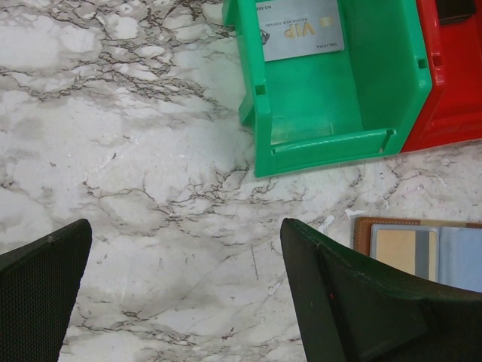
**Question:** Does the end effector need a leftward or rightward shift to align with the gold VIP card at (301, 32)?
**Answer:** Right

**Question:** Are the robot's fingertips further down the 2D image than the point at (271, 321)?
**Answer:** No

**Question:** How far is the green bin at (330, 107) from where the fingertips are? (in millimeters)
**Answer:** 208 millimeters

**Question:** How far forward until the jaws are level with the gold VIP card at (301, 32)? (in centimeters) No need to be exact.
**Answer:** 21 centimeters

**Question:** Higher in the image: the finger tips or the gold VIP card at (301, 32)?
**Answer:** The gold VIP card at (301, 32)

